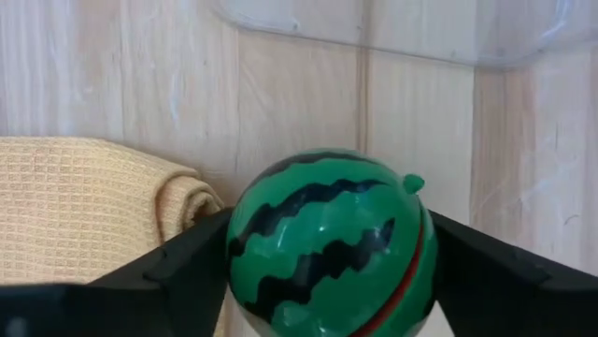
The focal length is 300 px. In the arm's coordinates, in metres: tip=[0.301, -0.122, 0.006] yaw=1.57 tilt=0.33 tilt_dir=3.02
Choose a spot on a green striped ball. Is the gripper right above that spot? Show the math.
Green striped ball: pixel (329, 238)
Spot straight below the gripper: (329, 224)
Offset right in the picture ≈ -0.005 m
Offset up in the picture ≈ 0.004 m
Picture right, in the arm's axes = (cos(yaw), sin(yaw)) = (cos(1.57), sin(1.57)) = (0.001, 1.000)
Picture up, in the arm's axes = (-sin(yaw), cos(yaw)) = (-1.000, 0.001)
Move = offset right × picture right + offset up × picture up = -0.005 × (0.001, 1.000) + 0.004 × (-1.000, 0.001) = (-0.004, -0.005) m
Goal = tip + move = (0.301, -0.122) + (-0.004, -0.005) = (0.297, -0.127) m
Length of the move = √((-0.004)² + (-0.005)²) = 0.006 m
Lined up (within 0.02 m)? 0.006 < 0.02, so yes
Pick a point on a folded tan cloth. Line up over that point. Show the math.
Folded tan cloth: pixel (85, 206)
Spot straight below the gripper: (329, 224)
Offset right in the picture ≈ -0.087 m
Offset up in the picture ≈ 0.006 m
Picture right, in the arm's axes = (cos(yaw), sin(yaw)) = (cos(1.57), sin(1.57)) = (0.001, 1.000)
Picture up, in the arm's axes = (-sin(yaw), cos(yaw)) = (-1.000, 0.001)
Move = offset right × picture right + offset up × picture up = -0.087 × (0.001, 1.000) + 0.006 × (-1.000, 0.001) = (-0.006, -0.087) m
Goal = tip + move = (0.301, -0.122) + (-0.006, -0.087) = (0.295, -0.209) m
Length of the move = √((-0.006)² + (-0.087)²) = 0.087 m
Lined up to begin with (within 0.02 m)? 0.087 ≥ 0.02, so no
